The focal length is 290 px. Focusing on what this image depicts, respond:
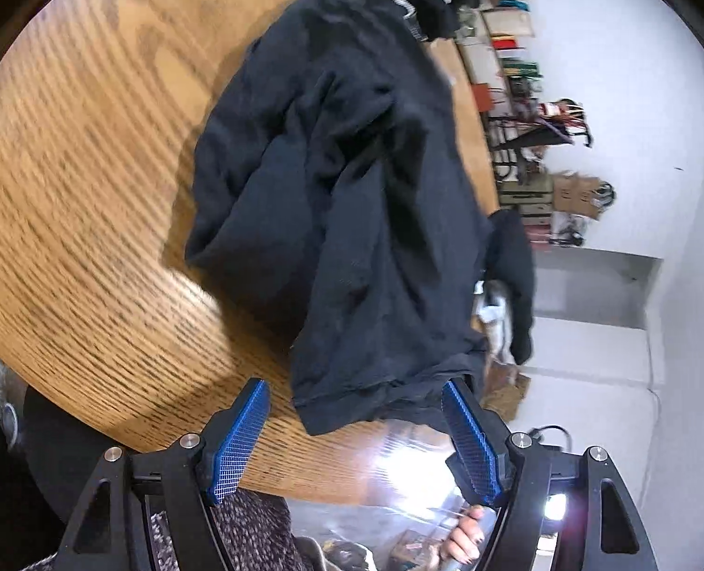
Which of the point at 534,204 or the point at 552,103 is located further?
the point at 534,204

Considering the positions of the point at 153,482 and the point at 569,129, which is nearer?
the point at 153,482

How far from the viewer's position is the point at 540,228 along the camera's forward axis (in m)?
2.39

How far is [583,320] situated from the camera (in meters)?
2.99

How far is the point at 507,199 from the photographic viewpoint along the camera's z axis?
2.37 meters

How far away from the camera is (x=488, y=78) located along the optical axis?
1.55 meters

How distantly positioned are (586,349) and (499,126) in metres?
2.83

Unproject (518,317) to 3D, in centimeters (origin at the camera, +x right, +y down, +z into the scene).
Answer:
(32.9, 5.9, 50.6)

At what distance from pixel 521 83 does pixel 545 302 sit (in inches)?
112.45

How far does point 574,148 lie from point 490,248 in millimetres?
2579

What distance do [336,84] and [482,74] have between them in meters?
2.24

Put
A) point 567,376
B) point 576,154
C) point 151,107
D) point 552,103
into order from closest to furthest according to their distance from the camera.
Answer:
point 151,107 < point 552,103 < point 576,154 < point 567,376

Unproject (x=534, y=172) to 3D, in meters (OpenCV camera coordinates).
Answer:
(1.648, -1.063, 2.117)

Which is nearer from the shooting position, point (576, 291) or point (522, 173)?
point (522, 173)

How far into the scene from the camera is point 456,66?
0.41 m

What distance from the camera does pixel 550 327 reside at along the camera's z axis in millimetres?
3098

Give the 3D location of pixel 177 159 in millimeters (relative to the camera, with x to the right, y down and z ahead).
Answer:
(-81, -60, 108)

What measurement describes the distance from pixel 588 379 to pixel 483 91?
3.23 m

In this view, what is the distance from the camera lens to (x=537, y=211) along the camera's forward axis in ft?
7.56

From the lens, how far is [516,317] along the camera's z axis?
1.654 feet

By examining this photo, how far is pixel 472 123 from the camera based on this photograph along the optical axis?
47.0 cm

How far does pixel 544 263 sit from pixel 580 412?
196.4cm

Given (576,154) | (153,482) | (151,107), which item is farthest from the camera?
(576,154)
